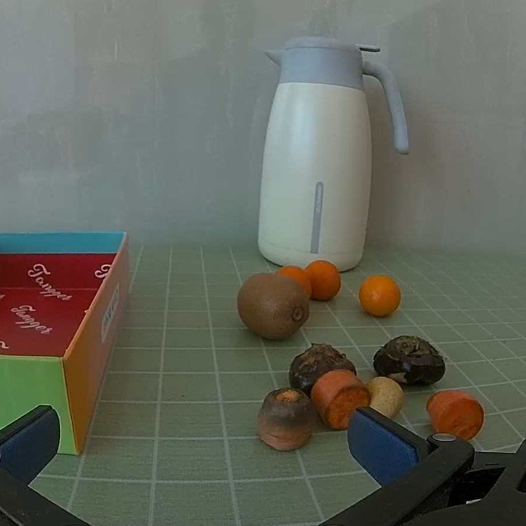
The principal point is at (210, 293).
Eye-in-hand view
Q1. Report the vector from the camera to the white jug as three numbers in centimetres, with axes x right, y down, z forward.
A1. (12.2, -17.1, 44.1)

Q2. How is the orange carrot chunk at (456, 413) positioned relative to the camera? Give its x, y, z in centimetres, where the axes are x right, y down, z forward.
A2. (14.0, 6.1, 21.3)

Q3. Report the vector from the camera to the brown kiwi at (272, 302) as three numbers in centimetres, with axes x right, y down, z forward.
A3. (5.0, -0.2, 32.4)

